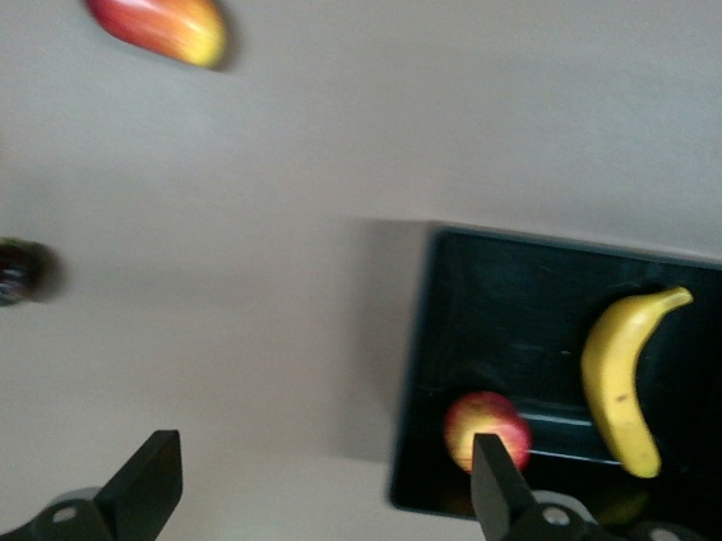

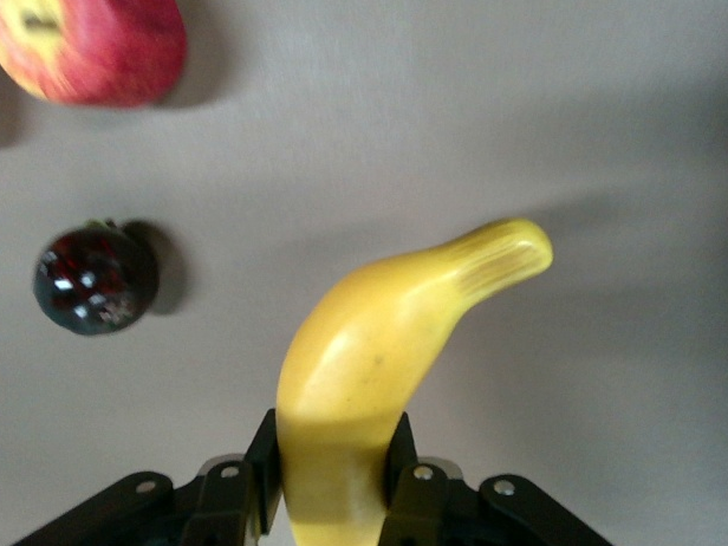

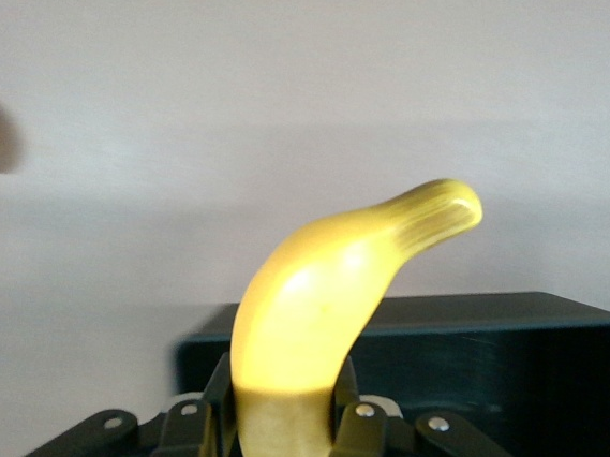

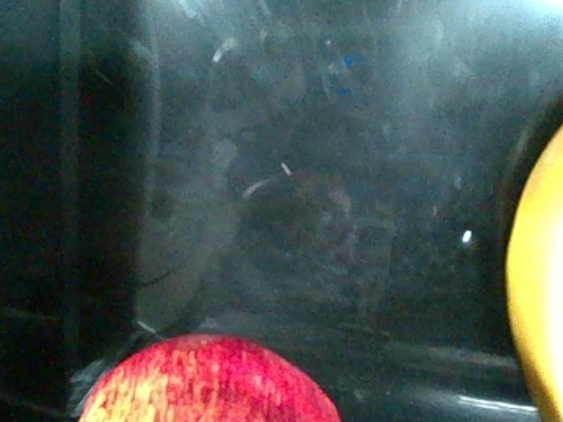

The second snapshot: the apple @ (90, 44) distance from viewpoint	17.2 cm
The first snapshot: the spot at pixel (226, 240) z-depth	46.7 cm
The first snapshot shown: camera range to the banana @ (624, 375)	44.1 cm
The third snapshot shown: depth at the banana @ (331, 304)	11.7 cm
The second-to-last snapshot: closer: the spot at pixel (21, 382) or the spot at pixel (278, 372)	the spot at pixel (278, 372)
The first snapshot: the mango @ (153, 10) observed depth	37.3 cm
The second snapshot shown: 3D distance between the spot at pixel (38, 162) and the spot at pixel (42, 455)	24.3 cm
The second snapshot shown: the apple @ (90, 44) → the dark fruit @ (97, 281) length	11.4 cm
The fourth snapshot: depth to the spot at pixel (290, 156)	21.6 cm
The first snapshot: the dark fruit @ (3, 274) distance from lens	43.6 cm
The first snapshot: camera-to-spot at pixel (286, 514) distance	53.8 cm
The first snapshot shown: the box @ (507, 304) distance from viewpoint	46.8 cm
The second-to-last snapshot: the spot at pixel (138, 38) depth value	34.3 cm
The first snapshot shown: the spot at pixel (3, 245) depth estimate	44.7 cm
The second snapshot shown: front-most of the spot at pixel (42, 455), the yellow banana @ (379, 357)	the yellow banana @ (379, 357)
